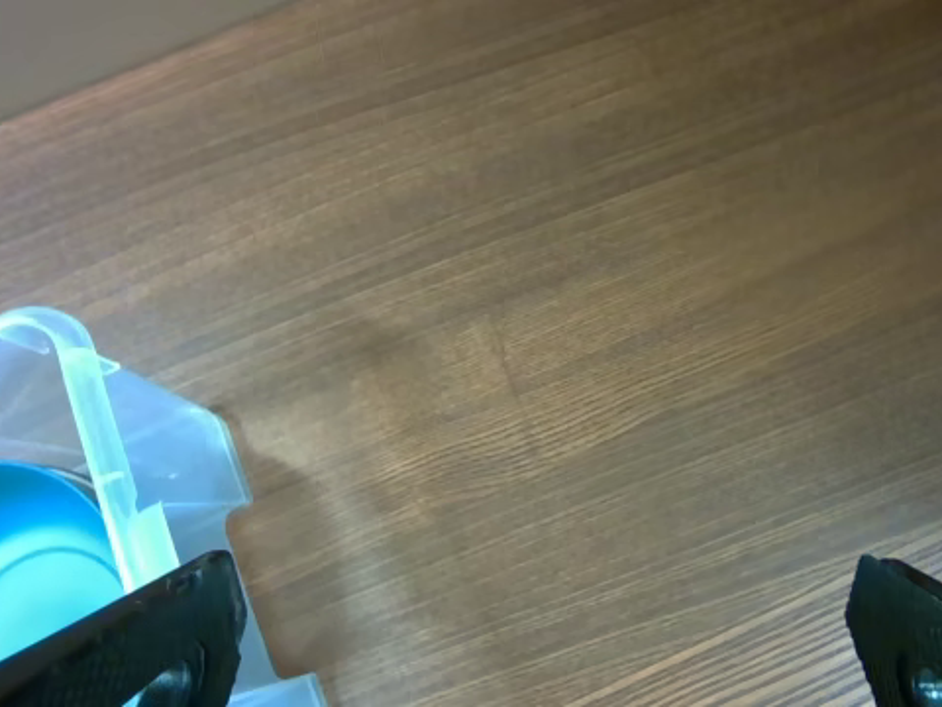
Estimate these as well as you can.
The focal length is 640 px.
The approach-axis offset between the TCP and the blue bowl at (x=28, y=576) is 18.4 centimeters.
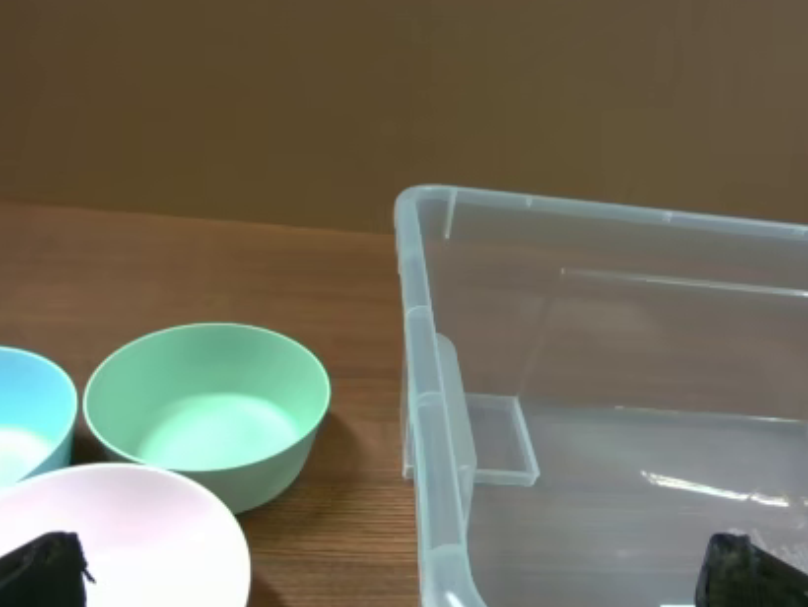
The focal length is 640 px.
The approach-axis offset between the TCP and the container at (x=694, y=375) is 28.0 centimeters.
